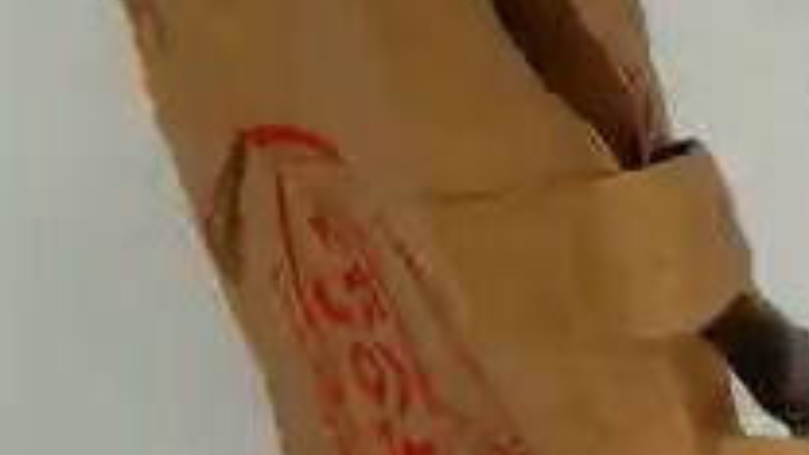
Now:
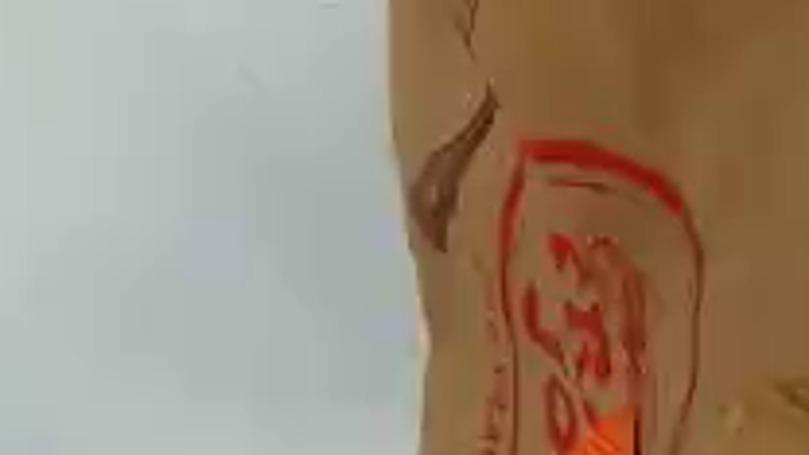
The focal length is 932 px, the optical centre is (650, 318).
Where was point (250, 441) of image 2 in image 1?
out of view
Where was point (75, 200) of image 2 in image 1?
out of view
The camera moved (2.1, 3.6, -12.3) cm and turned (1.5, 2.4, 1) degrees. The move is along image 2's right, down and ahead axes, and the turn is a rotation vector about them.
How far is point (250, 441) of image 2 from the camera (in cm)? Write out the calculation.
Same point in image 1: out of view, so can't triangulate
Estimated depth ≈ 55.3 cm
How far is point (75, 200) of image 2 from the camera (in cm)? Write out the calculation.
Same point in image 1: out of view, so can't triangulate
Estimated depth ≈ 50.1 cm
